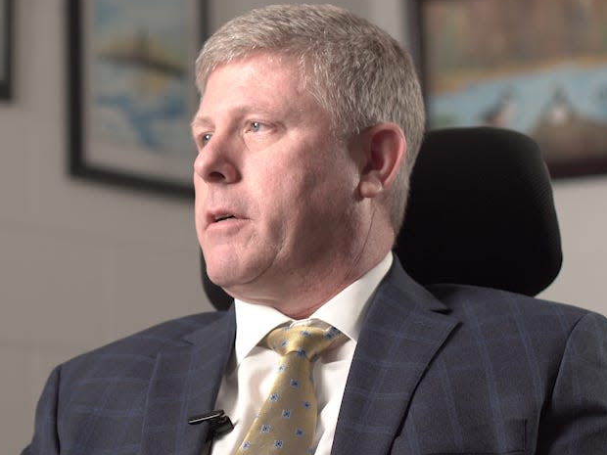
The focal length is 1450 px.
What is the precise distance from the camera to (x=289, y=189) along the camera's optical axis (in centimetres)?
188

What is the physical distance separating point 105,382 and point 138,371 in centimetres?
5

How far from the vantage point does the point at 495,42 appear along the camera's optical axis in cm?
382

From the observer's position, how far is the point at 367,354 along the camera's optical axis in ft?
5.86

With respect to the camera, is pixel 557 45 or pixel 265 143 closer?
pixel 265 143

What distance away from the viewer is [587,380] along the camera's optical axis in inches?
67.1

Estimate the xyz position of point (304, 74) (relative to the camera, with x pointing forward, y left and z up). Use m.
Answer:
(1.91, 0.00, 0.20)

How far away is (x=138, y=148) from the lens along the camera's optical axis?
340 cm

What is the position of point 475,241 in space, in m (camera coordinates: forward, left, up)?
(1.96, -0.23, -0.02)

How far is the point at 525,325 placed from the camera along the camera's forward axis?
5.82 ft

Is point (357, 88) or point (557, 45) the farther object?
point (557, 45)

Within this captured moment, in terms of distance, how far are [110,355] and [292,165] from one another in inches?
14.8

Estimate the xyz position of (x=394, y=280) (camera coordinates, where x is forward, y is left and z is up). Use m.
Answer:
(1.90, -0.12, -0.07)

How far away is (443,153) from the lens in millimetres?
1997

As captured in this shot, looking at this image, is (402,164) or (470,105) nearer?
(402,164)

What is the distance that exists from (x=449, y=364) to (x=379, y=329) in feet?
0.36

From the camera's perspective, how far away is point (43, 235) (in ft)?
10.4

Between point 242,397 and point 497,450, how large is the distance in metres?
0.35

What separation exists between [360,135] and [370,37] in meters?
0.14

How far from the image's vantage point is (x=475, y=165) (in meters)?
1.95

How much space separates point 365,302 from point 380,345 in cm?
11
